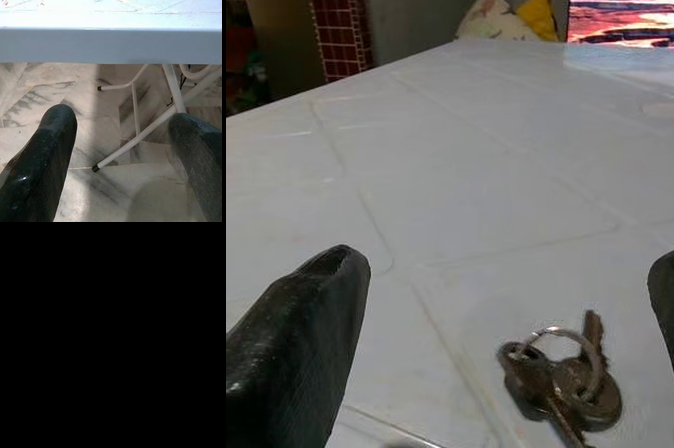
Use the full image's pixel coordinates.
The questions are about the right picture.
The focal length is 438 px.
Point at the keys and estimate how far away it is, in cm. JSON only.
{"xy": [564, 385], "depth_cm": 13.1}
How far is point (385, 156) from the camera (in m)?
0.308
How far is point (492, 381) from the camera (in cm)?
13.8
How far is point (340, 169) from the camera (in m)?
0.292
